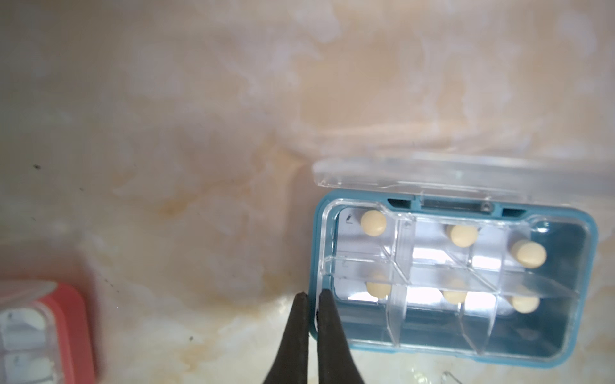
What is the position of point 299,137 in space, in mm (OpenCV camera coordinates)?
(-4, -21, 96)

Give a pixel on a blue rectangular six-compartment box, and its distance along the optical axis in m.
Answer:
(455,276), 0.099 m

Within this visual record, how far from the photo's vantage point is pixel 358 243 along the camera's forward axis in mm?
103

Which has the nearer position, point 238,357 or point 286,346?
point 286,346

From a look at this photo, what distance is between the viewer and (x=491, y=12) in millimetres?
96

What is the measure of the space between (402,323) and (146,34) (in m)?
0.159

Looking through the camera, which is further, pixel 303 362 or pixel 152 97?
pixel 152 97

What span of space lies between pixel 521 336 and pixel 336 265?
9.1cm

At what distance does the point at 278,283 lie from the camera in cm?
10.7

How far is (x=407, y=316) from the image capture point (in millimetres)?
102

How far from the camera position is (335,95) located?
95 mm

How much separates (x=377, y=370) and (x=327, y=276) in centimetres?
6.6

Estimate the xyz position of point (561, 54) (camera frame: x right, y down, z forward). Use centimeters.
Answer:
(12.0, -5.9, 10.1)

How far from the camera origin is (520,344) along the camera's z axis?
9.6 cm

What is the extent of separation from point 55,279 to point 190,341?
0.213 ft

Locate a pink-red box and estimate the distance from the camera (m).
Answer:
(66, 332), 0.086 m

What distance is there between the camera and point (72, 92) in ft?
0.289

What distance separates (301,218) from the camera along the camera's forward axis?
0.103 m
